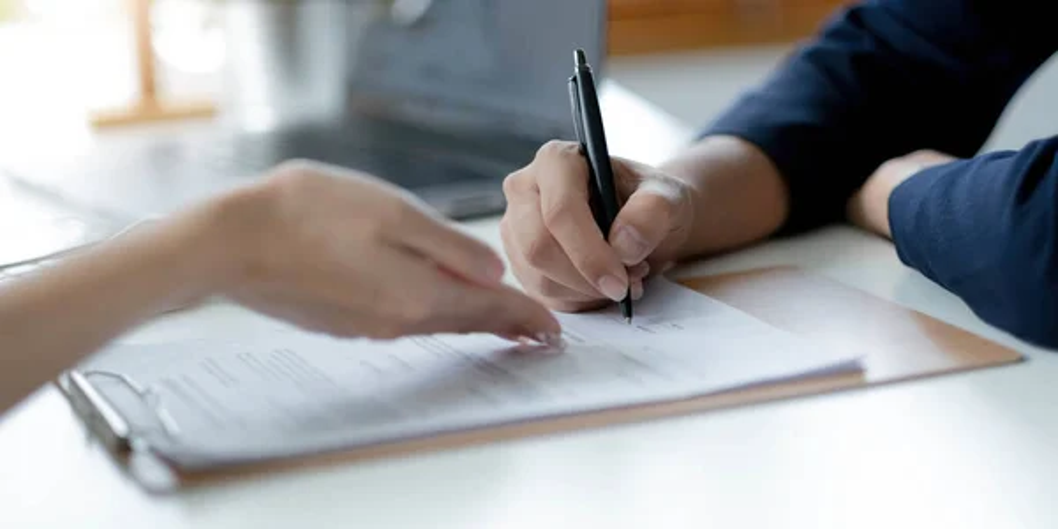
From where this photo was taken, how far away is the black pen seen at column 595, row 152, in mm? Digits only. 839
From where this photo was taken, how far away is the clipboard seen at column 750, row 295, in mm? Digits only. 875
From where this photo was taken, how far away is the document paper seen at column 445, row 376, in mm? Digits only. 765
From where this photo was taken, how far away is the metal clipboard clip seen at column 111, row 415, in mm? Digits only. 734
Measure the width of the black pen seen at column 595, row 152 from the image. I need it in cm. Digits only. 1.1
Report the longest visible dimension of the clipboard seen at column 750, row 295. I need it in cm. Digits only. 34.8
